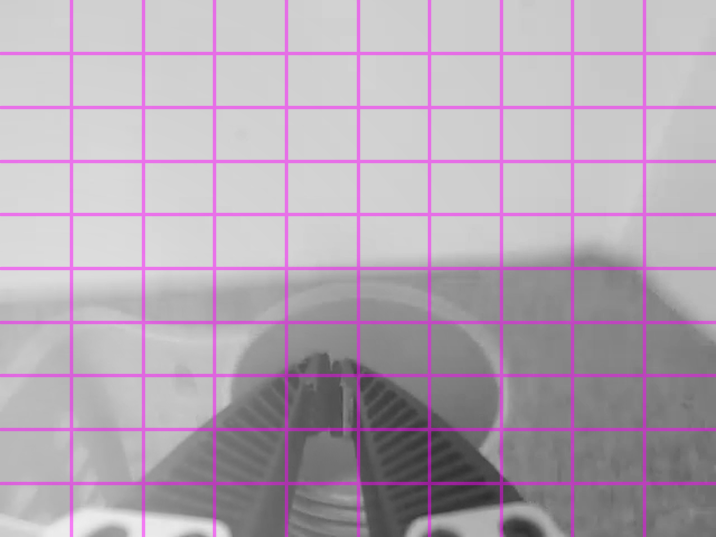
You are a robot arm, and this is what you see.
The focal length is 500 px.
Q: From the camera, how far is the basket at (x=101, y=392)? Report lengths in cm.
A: 18.7
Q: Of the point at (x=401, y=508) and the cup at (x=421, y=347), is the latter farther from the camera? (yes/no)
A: yes
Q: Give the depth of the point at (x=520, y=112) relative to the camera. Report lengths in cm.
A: 49.7
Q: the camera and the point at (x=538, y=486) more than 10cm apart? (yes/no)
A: yes
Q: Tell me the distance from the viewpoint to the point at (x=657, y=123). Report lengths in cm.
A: 54.9
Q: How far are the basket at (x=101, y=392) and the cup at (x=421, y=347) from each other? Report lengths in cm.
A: 11.9
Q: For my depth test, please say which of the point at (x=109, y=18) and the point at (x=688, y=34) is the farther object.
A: point at (x=688, y=34)
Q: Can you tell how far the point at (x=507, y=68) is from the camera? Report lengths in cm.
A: 46.6
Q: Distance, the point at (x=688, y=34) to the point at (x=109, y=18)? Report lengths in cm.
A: 52.1
